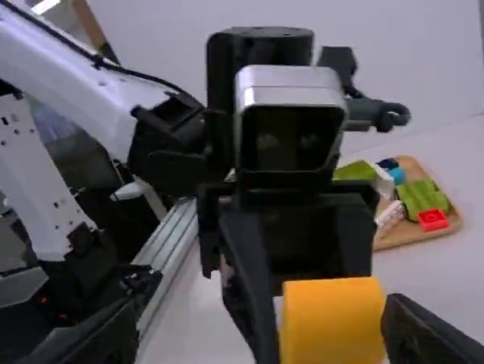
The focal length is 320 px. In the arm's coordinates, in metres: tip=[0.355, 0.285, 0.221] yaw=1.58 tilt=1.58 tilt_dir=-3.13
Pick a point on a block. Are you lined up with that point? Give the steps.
Block: pixel (333, 327)
Where the gripper would land if it went straight down: (282, 354)
Error right in the picture ~ 0.019 m
Error up in the picture ~ 0.001 m
Picture right, in the arm's axes = (cos(yaw), sin(yaw)) = (cos(1.58), sin(1.58)) = (-0.009, 1.000)
Picture up, in the arm's axes = (-sin(yaw), cos(yaw)) = (-1.000, -0.009)
Move = error right * picture right + error up * picture up = 0.019 * (-0.009, 1.000) + 0.001 * (-1.000, -0.009) = (-0.001, 0.019) m
New position = tip + move = (0.355, 0.285) + (-0.001, 0.019) = (0.354, 0.304) m
Length of the move = sqrt((-0.001)**2 + 0.019**2) = 0.019 m
Lined up (within 0.02 m)? 0.019 < 0.02, so yes
